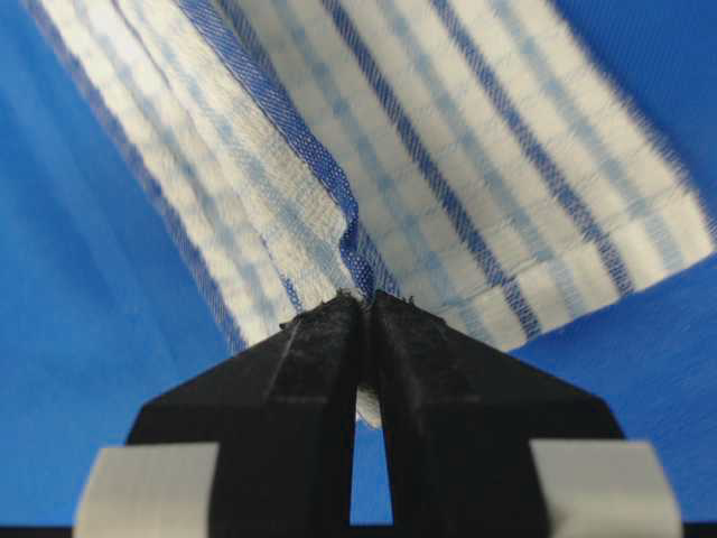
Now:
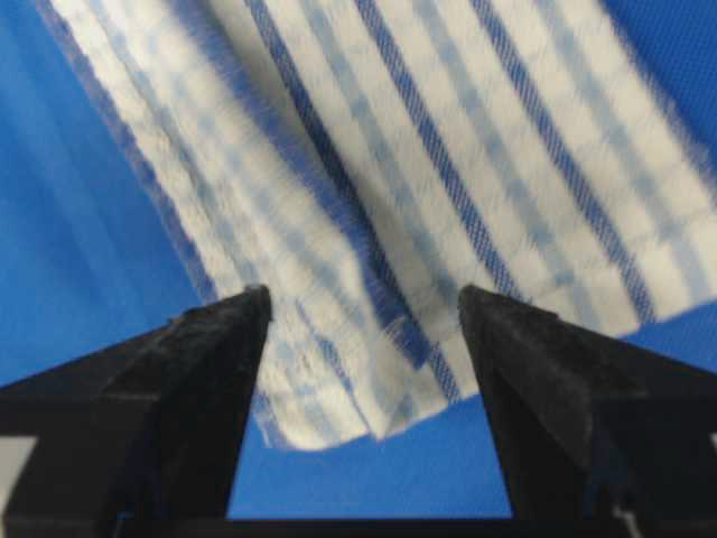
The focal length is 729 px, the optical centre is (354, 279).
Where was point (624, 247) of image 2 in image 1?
[598, 225]
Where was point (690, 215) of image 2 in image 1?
[658, 193]
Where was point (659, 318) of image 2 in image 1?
[637, 288]
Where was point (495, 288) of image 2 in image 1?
[478, 271]
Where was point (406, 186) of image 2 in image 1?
[390, 181]
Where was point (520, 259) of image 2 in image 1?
[501, 240]
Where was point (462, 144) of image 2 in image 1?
[439, 138]
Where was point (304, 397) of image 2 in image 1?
hidden
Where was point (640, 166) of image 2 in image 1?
[607, 148]
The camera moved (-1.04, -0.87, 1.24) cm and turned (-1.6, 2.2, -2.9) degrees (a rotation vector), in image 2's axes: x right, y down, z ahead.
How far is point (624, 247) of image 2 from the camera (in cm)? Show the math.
In image 1: (598, 225)
Lens distortion: small
Without the rotation = (598, 225) rotated by (1.6, -2.2, 2.9) degrees = (571, 217)
Shift in x = 571 - 624 = -53 px
Pixels from centre = 571 - 354 = 217 px
Depth = (focal length · move right - pixels from centre · move ahead) / shift = (729 · (-1.04) - 217 · 1.24) / (-53) = (-758.16 - 269.08) / (-53) = -1027.24 / (-53) = 19.4 cm
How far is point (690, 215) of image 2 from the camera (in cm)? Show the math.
In image 1: (658, 193)
Lens distortion: small
Without the rotation = (658, 193) rotated by (1.6, -2.2, 2.9) degrees = (631, 188)
Shift in x = 631 - 690 = -59 px
Pixels from centre = 631 - 354 = 277 px
Depth = (focal length · move right - pixels from centre · move ahead) / shift = (729 · (-1.04) - 277 · 1.24) / (-59) = (-758.16 - 343.48) / (-59) = -1101.64 / (-59) = 18.7 cm
